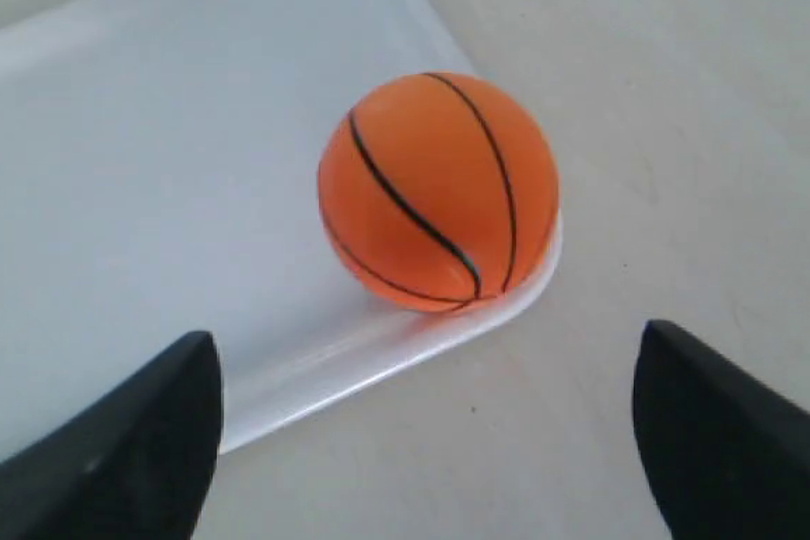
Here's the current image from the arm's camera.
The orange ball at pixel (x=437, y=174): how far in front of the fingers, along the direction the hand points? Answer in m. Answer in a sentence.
Counting only the direction the gripper points, the orange ball at pixel (x=437, y=174) is ahead of the jaw tips by 0.037m.

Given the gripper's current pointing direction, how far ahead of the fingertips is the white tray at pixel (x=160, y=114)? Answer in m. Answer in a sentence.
Along the gripper's pointing direction, the white tray at pixel (x=160, y=114) lies ahead of the fingertips by 0.136m.

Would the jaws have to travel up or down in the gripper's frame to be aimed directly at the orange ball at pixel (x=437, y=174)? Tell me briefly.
Move the gripper up.

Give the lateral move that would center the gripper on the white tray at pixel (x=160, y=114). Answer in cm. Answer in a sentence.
Laterally, the white tray at pixel (x=160, y=114) lies away from the gripper tips by 9.1cm to the left.

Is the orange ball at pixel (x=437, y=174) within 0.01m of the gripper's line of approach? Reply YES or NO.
NO

